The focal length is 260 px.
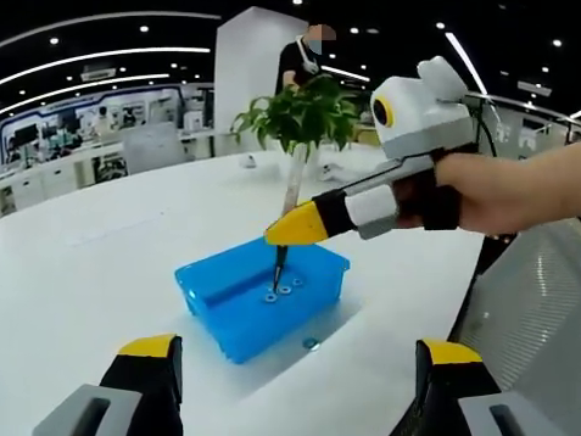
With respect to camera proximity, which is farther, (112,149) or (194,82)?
(194,82)

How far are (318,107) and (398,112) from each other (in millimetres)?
562

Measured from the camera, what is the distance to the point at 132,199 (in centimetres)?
64.9

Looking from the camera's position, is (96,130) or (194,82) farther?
(194,82)

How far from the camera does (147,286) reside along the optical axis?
310 millimetres

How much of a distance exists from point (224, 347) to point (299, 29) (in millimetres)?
3569

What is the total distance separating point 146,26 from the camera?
254.7cm

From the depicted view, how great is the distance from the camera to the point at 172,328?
0.811 feet

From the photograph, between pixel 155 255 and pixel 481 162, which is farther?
pixel 155 255

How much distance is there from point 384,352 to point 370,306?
0.241 ft

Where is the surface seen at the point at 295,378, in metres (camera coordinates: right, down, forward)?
(0.003, 0.144, 0.199)

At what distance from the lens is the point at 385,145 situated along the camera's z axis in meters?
0.204

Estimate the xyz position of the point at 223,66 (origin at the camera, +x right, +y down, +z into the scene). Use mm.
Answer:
(-917, -2022, 2923)

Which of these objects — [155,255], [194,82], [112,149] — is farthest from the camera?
[194,82]

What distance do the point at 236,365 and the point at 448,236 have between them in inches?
17.96

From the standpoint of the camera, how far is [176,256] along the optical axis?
15.25 inches

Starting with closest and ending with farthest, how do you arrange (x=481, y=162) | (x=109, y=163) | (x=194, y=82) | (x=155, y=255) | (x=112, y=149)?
(x=481, y=162)
(x=155, y=255)
(x=112, y=149)
(x=109, y=163)
(x=194, y=82)

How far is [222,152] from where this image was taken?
3.394 metres

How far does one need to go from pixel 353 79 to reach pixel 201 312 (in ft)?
16.733

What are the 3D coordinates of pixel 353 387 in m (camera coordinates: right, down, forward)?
(0.054, 0.151, 0.186)

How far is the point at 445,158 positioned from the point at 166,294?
340 millimetres

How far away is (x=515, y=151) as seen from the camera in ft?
11.575

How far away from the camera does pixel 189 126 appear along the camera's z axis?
3007 millimetres
